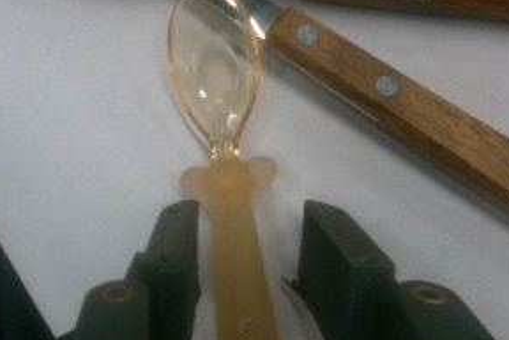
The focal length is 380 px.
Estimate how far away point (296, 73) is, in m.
0.123
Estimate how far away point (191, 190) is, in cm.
11.1
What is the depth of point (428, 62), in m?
0.119
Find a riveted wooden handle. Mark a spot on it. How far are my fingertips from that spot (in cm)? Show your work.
Where the fingertips would meet: pixel (245, 233), depth ≈ 11.2 cm
Riveted wooden handle: pixel (426, 115), depth ≈ 10.4 cm
Forward = object depth - fingertip depth = 10.4 - 11.2 = -0.8 cm
Right of the fingertips ≈ 4.9 cm
Down from the fingertips ≈ -3.2 cm
Straight-line distance = √(forward² + right² + down²) = √((-0.8)² + 4.9² + (-3.2)²) = 5.9 cm
